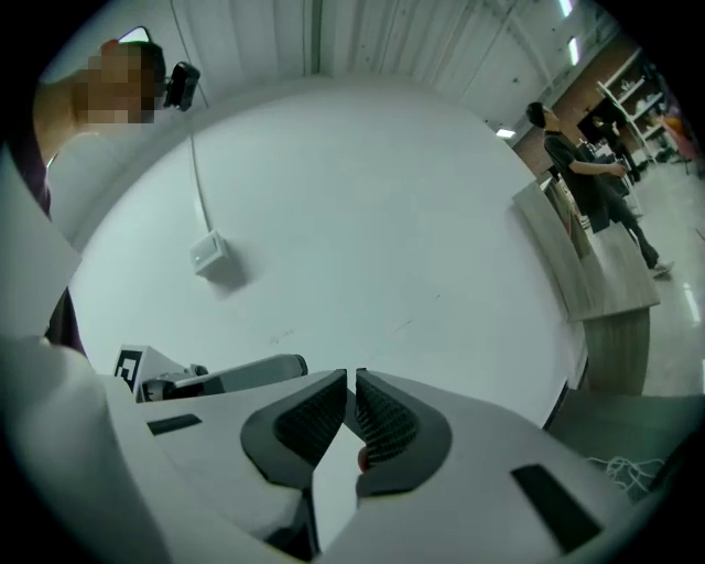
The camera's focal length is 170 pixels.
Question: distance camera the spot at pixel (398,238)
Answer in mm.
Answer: About 432 millimeters from the camera.

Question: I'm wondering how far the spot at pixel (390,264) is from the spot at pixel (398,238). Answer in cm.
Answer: 8.2 centimeters

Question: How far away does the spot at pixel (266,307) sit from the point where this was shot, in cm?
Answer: Somewhere near 35.3 centimeters.

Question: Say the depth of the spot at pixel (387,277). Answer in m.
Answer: Estimated at 0.404 meters.

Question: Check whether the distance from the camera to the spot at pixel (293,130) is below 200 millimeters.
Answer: No

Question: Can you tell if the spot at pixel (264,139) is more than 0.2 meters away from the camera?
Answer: Yes

